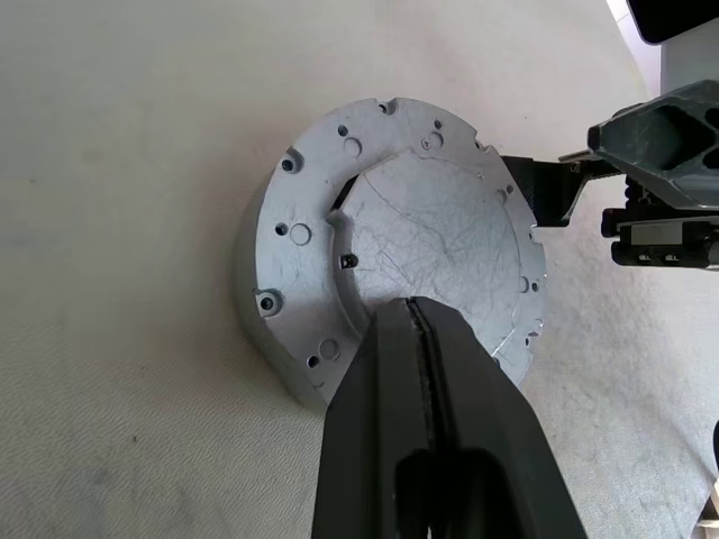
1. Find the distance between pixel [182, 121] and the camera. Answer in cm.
Roughly 15 centimeters from the viewpoint.
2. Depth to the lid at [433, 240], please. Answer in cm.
12 centimeters, roughly.
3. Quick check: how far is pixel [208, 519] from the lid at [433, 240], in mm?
Best guess: 97 millimeters.
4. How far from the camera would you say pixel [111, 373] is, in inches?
The depth is 5 inches.
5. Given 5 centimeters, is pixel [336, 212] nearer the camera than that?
Nope.
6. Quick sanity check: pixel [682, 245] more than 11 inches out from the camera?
Nope.
